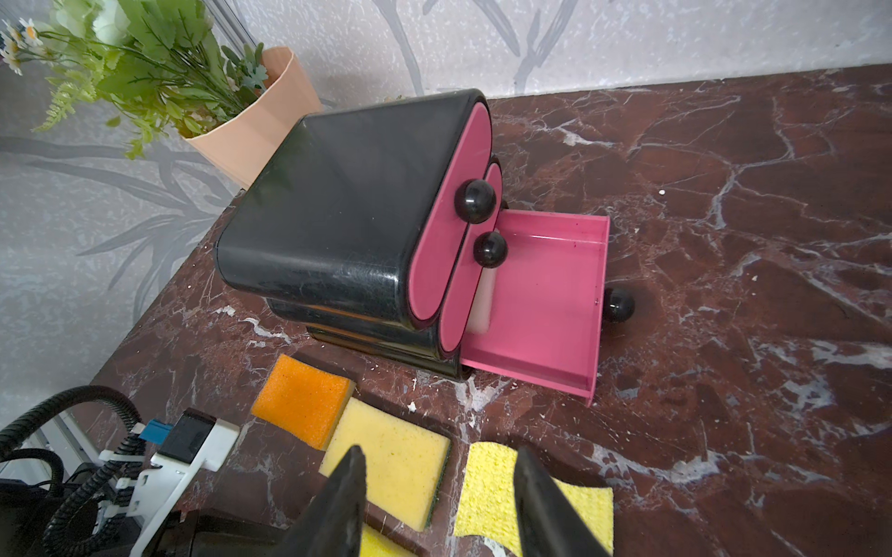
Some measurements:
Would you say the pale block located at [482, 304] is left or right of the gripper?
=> Right
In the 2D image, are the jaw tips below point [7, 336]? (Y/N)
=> Y
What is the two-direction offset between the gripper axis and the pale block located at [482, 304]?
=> 44 millimeters right / 72 millimeters down
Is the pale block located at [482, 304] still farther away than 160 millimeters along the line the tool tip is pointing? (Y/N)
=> Y
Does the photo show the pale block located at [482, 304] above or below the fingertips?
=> Above
